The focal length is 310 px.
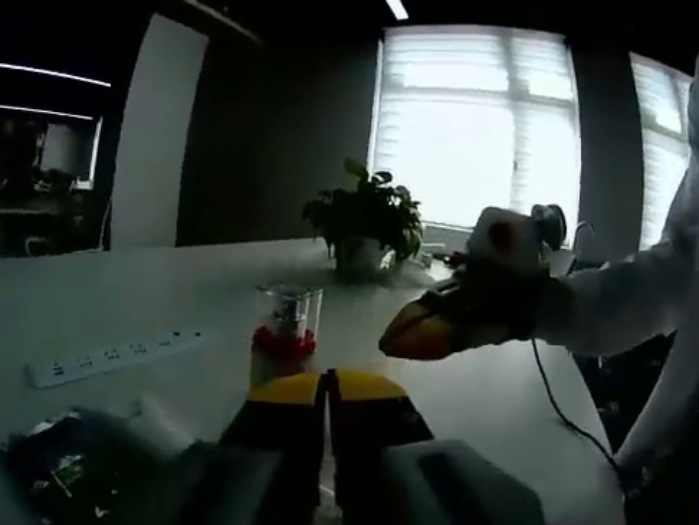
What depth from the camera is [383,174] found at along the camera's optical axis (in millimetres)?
1005

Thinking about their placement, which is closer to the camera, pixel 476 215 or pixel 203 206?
pixel 476 215

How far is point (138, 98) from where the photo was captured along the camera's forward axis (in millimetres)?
1856

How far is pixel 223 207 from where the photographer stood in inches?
122.41

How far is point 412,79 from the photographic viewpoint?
2211 mm

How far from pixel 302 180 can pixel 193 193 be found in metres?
1.61

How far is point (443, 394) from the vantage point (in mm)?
361

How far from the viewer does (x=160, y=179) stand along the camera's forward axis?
230.1 cm

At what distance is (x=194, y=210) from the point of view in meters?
3.31

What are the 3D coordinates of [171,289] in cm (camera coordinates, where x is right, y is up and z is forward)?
(-37.5, -6.7, 56.5)

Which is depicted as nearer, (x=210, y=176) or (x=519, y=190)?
(x=519, y=190)

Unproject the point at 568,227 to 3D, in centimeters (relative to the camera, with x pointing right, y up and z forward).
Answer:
(165.9, 20.3, 182.9)

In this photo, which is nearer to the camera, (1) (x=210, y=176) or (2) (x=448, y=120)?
(2) (x=448, y=120)

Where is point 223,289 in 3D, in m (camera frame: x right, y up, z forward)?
(-0.281, -0.066, 0.638)

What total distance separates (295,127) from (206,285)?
2419 mm

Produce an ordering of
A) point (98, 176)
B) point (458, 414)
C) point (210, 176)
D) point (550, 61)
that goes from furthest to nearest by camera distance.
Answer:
point (210, 176), point (98, 176), point (550, 61), point (458, 414)

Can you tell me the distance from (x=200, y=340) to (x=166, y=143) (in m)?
2.63

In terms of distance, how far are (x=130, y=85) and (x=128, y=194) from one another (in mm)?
986

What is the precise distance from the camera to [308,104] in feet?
8.38

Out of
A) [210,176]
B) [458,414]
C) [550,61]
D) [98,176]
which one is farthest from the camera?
[210,176]

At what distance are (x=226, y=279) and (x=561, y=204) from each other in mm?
2260

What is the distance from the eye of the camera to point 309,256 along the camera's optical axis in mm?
1160

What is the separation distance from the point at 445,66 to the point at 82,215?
2965mm
